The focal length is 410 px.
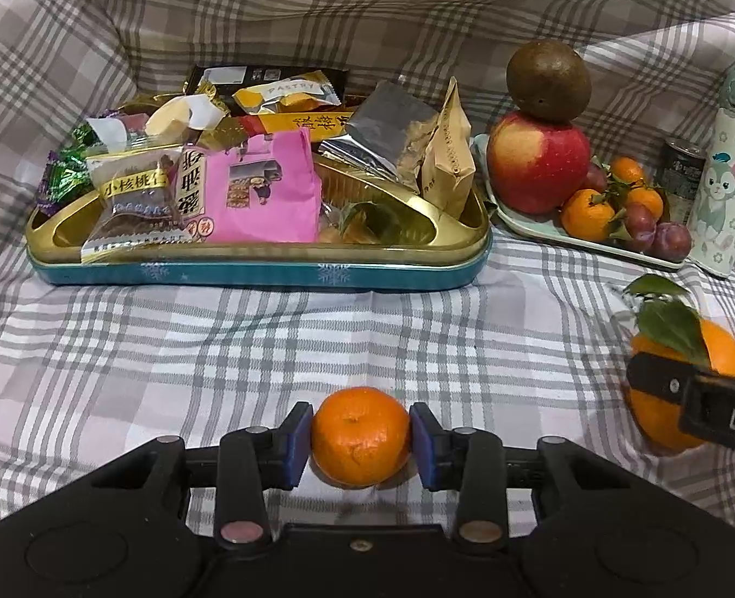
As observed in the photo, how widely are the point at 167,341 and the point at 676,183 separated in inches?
17.59

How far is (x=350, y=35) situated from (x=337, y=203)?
196 mm

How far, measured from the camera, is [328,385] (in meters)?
0.183

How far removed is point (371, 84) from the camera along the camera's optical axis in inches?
12.83

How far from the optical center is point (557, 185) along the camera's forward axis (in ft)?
0.812

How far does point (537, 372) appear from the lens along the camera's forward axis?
19.8 cm

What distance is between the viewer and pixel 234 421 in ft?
0.547

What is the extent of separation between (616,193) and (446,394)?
20.8 centimetres

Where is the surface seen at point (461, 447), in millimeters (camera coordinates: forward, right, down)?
(101, 25, 39)

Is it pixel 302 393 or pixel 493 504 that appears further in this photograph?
pixel 302 393

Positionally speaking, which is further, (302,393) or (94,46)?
(94,46)

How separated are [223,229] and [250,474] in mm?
155

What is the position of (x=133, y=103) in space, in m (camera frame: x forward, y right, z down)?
(0.288, -0.208, -0.177)

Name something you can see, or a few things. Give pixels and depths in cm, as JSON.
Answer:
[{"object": "big snack tin", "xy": [257, 276], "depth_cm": 20.7}, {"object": "mandarin", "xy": [360, 437], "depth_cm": 13.0}, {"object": "plaid cloth", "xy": [230, 355], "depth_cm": 18.8}]

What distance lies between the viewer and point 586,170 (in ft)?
0.812

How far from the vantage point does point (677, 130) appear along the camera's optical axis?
0.979 ft

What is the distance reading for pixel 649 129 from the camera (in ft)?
1.001

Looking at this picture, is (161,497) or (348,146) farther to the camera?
(348,146)
